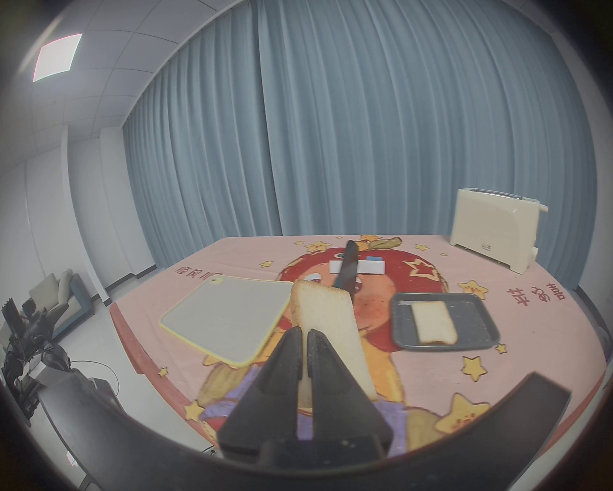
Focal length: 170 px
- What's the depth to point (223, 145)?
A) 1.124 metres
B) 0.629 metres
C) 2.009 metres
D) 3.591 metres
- A)
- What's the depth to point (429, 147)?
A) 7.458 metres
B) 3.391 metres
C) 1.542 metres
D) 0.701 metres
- D)
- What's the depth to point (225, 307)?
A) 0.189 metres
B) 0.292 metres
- B)
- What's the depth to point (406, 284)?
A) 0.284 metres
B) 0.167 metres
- A)
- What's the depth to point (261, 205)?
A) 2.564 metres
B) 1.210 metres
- B)
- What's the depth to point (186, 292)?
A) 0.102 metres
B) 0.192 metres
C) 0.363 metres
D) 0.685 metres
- C)
